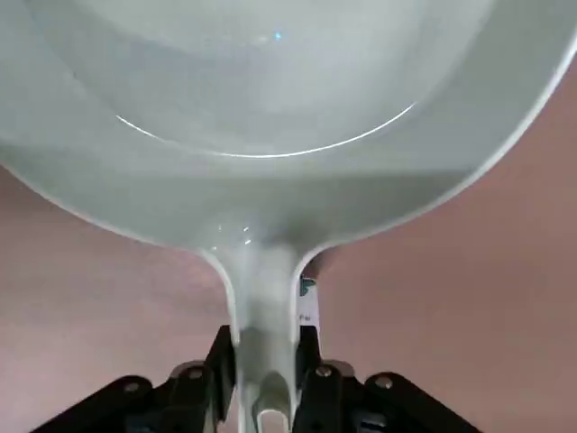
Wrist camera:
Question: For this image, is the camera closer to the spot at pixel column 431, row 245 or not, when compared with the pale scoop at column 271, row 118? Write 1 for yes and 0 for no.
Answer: 0

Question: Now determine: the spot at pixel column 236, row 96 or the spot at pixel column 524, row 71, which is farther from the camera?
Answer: The spot at pixel column 236, row 96

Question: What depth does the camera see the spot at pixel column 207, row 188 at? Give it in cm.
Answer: 16.2 cm

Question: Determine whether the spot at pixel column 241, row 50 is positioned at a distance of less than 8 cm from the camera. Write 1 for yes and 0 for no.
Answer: 0

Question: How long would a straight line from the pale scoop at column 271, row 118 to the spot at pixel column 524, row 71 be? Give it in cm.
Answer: 10.7 cm

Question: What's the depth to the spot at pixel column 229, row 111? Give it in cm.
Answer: 17.3 cm

